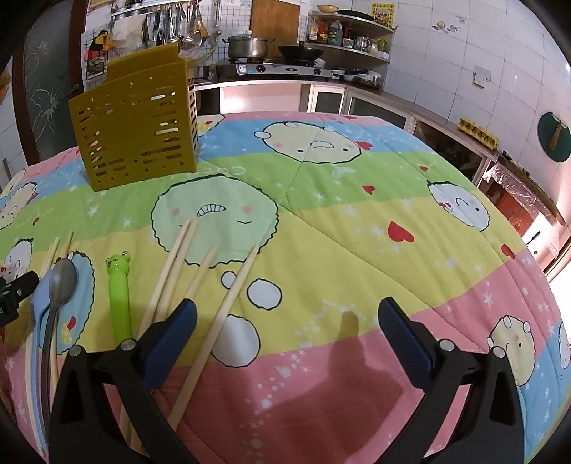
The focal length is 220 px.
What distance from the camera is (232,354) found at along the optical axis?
10.7 centimetres

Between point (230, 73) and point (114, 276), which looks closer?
point (114, 276)

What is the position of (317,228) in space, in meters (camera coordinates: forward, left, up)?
(0.180, -0.025, 0.005)

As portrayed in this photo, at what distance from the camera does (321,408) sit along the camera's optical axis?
87mm

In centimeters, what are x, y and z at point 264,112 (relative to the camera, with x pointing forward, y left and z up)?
(37.3, 4.2, 23.1)

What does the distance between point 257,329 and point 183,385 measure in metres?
0.06

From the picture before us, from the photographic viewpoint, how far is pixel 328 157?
0.27 metres

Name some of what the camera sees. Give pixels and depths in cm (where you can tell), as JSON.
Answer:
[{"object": "spoon", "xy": [61, 286]}, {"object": "frog utensil", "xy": [120, 293], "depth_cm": 11.5}, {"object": "cabinet", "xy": [514, 193]}, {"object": "stove counter", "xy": [271, 71], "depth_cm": 99.7}]

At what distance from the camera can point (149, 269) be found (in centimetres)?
13.8

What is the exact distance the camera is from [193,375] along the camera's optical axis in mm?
93

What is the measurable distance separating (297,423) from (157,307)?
0.357ft

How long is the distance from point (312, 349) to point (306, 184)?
0.16m

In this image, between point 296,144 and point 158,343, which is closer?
point 158,343

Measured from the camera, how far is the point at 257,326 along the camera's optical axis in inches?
4.73

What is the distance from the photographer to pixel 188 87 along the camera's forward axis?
0.17 metres

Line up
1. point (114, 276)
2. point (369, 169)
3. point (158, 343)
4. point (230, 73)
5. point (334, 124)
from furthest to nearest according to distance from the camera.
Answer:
point (230, 73) → point (334, 124) → point (369, 169) → point (114, 276) → point (158, 343)

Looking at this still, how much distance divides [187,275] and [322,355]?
0.10 metres

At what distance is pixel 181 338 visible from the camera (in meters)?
0.09
